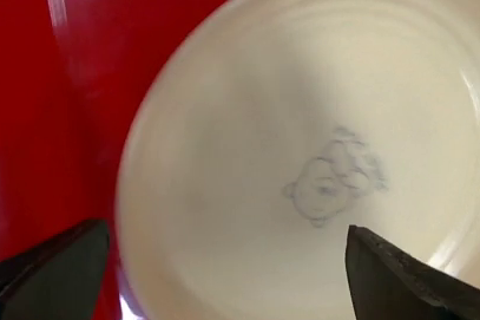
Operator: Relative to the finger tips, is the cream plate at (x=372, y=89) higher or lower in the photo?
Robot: higher
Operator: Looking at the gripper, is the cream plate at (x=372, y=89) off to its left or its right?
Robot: right
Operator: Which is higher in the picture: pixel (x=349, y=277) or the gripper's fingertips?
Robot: the gripper's fingertips
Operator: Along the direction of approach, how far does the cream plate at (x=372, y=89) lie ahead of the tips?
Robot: 3.0 inches
